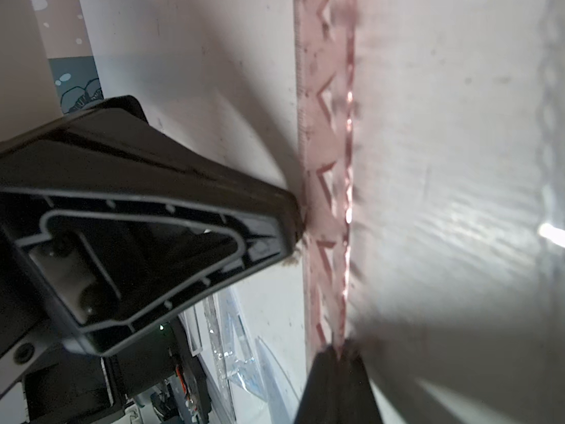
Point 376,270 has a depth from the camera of 3 in.
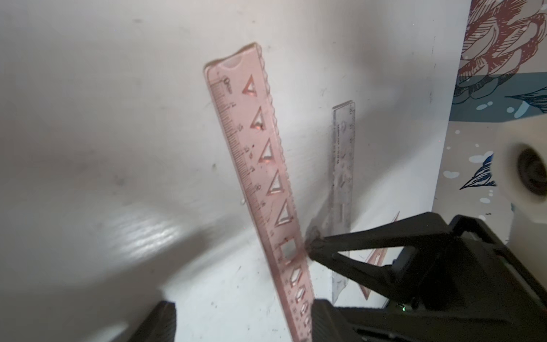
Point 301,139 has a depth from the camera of 6 in.
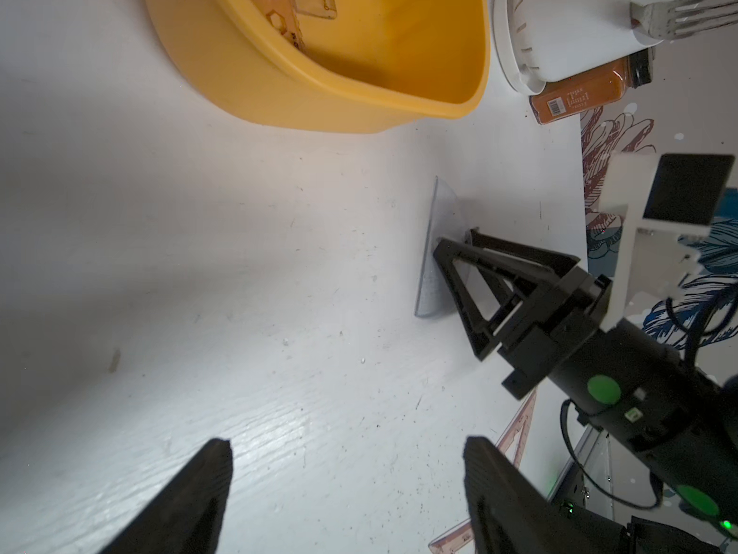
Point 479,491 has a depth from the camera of 4 in.
